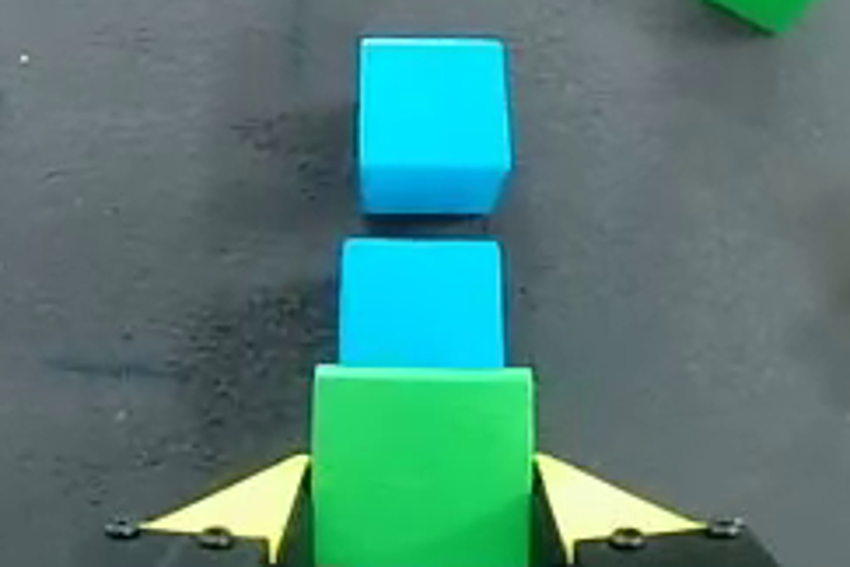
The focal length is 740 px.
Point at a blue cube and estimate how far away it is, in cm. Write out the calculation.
Pixel: (435, 92)
Opposite edges: (435, 40), (435, 215)
Apparent size = 215 − 40 = 175 px
Actual size ≈ 3.8 cm
Distance = focal length × actual size ÷ apparent size = 740 × 3.8 ÷ 175 = 16.1 cm
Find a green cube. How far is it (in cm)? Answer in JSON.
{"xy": [421, 470], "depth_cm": 9.6}
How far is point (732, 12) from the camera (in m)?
0.20
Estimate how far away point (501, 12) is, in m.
0.19
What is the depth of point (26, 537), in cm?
14.0
